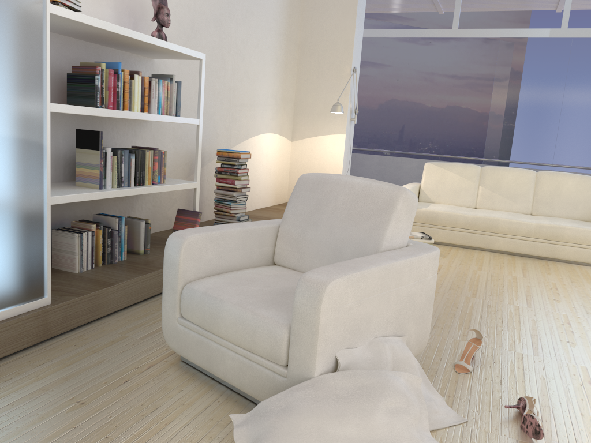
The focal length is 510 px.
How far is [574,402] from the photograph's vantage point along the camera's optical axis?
7.15 feet

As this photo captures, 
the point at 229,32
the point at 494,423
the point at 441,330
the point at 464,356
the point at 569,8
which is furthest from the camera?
the point at 569,8

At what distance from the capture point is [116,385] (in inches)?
79.8

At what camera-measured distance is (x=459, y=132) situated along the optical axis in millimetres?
14064

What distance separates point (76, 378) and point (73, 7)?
6.14 feet

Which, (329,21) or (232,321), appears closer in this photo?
(232,321)

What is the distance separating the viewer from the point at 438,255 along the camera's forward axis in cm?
229

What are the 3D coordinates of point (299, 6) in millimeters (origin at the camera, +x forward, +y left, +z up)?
(6223, -53, 2614)

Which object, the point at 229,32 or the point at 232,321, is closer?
the point at 232,321

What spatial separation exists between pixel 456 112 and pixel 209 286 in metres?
13.1

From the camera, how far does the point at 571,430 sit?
1954 mm

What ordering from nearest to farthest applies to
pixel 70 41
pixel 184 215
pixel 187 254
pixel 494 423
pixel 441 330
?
pixel 494 423
pixel 187 254
pixel 441 330
pixel 70 41
pixel 184 215

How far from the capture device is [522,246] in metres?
5.13

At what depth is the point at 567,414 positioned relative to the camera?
208 cm

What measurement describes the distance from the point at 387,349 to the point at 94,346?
1.35 metres

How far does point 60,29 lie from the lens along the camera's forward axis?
2.89 meters

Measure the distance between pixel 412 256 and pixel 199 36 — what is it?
314cm

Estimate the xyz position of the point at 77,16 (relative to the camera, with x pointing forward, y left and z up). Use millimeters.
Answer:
(2592, 1106, 1039)

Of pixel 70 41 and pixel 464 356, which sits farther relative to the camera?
pixel 70 41

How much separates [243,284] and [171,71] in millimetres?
2526

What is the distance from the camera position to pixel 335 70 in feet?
20.4

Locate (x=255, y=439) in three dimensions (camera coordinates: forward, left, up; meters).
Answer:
(1.57, 0.12, -0.67)

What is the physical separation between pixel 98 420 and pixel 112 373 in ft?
1.17
